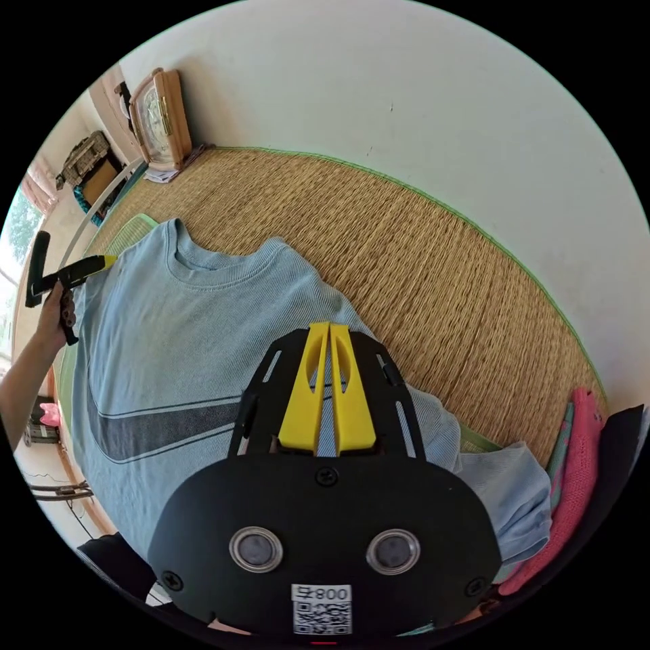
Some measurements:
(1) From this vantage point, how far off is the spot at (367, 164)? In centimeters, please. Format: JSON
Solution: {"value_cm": 25}
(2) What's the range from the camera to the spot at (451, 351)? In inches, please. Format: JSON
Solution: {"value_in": 8}
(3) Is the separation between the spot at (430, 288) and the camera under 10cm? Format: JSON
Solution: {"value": false}
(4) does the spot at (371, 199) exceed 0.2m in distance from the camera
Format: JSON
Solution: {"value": true}
